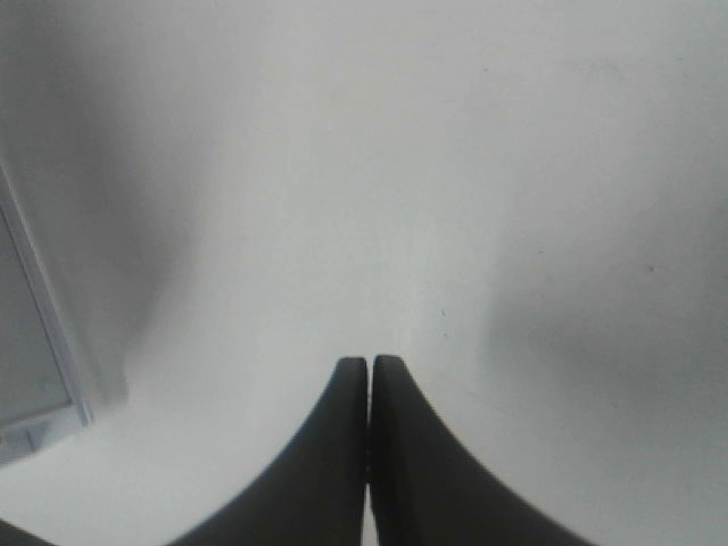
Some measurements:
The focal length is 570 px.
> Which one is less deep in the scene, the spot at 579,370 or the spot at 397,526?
the spot at 397,526
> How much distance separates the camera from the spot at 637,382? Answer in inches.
6.8 in
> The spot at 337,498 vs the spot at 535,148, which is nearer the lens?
the spot at 337,498
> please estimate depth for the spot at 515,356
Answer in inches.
7.3 in
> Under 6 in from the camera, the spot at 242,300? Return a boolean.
false
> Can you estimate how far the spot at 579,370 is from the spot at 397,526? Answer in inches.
4.9 in
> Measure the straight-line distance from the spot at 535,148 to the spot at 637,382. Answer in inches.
3.1 in
